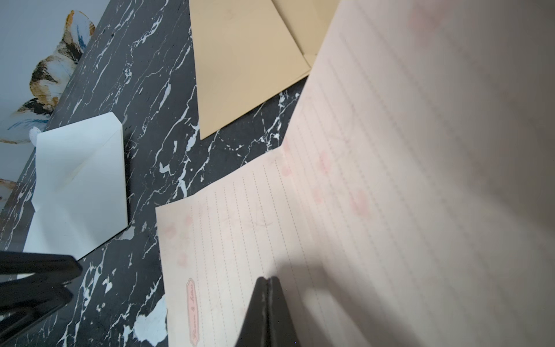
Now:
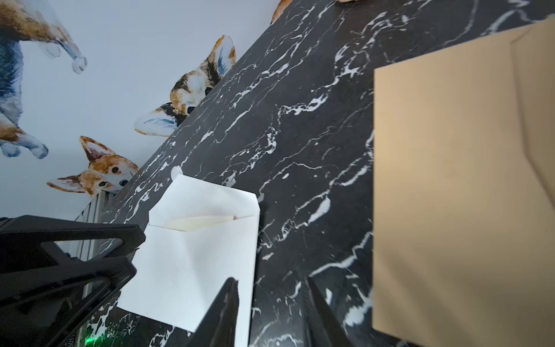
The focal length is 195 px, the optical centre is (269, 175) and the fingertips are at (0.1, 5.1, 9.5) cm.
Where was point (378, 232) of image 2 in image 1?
[199, 78]
